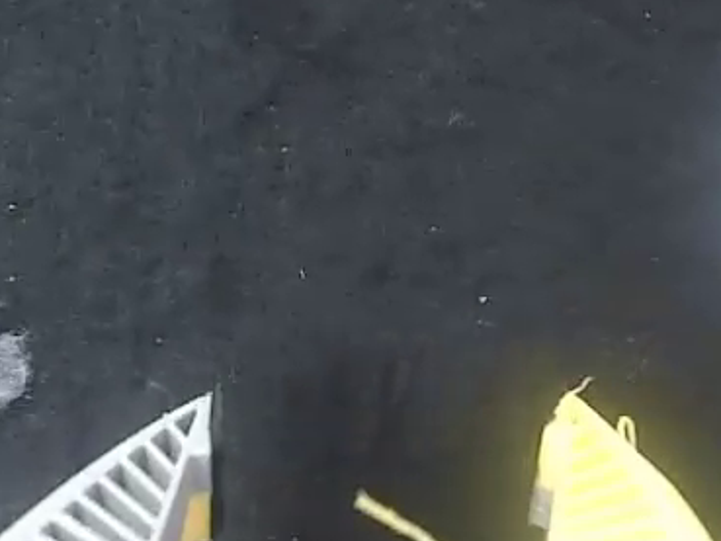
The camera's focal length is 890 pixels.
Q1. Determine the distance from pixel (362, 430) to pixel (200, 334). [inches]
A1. 1.3 inches.

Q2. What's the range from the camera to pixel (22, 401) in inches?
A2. 5.8 inches.

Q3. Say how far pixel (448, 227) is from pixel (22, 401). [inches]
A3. 3.2 inches.

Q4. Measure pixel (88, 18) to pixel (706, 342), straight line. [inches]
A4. 5.1 inches.

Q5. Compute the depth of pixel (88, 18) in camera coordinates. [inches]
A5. 6.6 inches.

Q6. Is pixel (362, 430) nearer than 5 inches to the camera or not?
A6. No.

